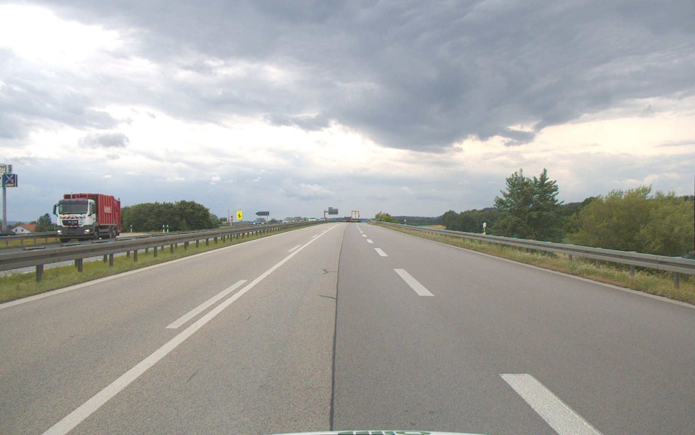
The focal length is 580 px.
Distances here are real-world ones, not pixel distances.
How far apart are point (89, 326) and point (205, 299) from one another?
2538mm

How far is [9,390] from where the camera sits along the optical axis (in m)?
4.94

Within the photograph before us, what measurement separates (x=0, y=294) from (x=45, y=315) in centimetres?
248

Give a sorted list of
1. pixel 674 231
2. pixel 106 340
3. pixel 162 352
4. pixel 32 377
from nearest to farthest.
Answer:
1. pixel 32 377
2. pixel 162 352
3. pixel 106 340
4. pixel 674 231

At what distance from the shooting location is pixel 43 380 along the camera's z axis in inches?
206

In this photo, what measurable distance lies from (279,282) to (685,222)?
1751 centimetres

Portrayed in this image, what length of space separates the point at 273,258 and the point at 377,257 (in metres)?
3.78

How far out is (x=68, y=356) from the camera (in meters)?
6.19

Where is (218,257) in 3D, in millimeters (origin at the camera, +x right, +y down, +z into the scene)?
(-4689, 1460, 20402)

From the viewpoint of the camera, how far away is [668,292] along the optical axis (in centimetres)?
1180

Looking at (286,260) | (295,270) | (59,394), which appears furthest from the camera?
(286,260)

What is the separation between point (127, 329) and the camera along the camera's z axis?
7544mm

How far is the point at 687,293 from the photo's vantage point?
11.3m

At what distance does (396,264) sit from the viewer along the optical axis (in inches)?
738

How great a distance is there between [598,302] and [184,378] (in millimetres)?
8028

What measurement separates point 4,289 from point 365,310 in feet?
22.1

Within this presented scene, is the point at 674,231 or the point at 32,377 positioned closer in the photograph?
the point at 32,377

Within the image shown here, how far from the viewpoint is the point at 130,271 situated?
15037 millimetres

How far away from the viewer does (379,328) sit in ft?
26.1

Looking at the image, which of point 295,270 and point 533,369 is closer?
point 533,369

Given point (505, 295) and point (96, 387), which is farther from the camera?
point (505, 295)

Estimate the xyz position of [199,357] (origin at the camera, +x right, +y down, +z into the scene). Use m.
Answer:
(-1.63, 1.44, 6.19)

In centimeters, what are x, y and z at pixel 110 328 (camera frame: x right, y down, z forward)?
(-323, 145, 779)
